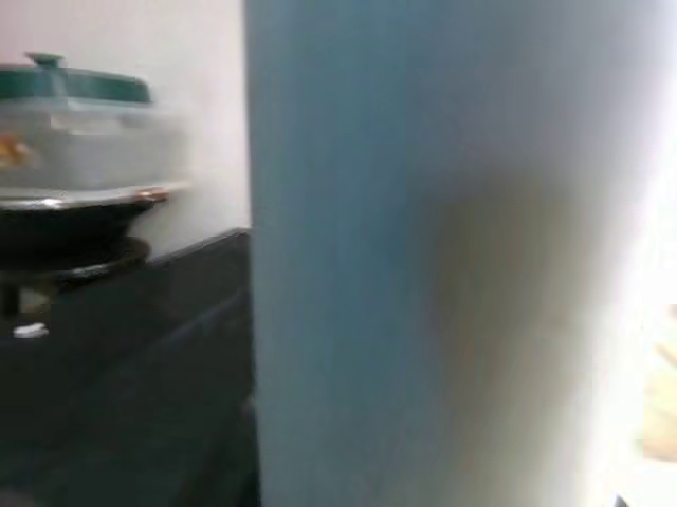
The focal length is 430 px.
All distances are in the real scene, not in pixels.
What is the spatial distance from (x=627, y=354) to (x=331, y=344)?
0.155 feet

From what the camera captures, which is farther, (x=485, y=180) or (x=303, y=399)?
(x=303, y=399)

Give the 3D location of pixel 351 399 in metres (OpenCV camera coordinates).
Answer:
(0.002, 0.025, 0.070)

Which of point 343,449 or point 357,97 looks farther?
point 343,449

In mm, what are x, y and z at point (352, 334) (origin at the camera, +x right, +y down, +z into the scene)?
(2, 12, 62)

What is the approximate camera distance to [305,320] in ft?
0.216

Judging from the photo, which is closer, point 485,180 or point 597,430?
point 485,180

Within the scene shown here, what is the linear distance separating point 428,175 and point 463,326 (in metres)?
0.026

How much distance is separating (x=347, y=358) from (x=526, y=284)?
0.028 metres

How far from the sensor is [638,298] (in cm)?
6.5

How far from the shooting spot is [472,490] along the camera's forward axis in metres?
0.074

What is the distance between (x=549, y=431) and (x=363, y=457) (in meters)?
0.032

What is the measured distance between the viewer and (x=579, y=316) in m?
0.064

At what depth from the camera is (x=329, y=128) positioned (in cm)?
5.2

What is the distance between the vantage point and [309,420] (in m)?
0.076

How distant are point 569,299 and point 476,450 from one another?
33 millimetres

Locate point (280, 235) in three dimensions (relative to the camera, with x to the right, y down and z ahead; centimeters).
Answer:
(-0.9, -0.2, 6.7)

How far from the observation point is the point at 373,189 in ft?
0.172

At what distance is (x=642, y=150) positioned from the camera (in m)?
0.056

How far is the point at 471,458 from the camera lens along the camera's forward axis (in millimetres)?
76

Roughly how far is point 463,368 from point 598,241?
0.092 ft
